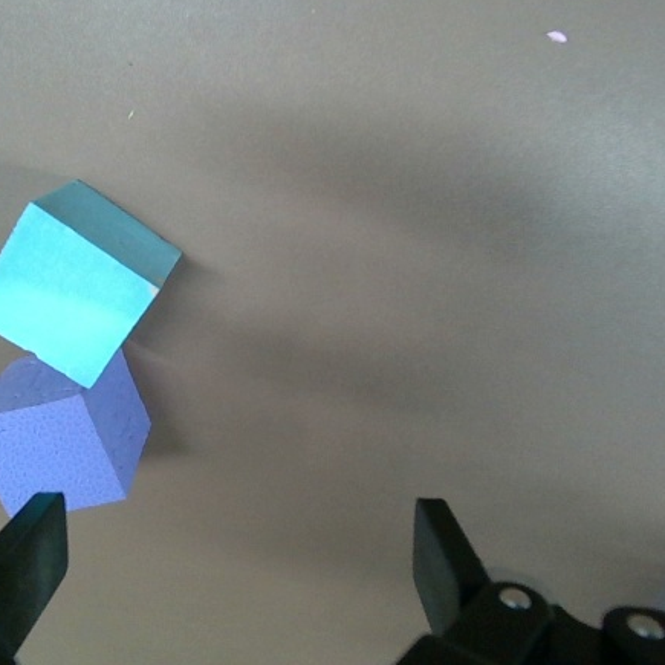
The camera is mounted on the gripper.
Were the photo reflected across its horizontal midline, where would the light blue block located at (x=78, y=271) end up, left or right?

Left.

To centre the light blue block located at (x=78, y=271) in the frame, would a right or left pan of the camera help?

Left.

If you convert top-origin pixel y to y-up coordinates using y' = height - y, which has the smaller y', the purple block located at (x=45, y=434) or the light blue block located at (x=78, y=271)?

The purple block.

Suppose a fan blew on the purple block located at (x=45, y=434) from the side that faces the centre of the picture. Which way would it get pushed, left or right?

Left.

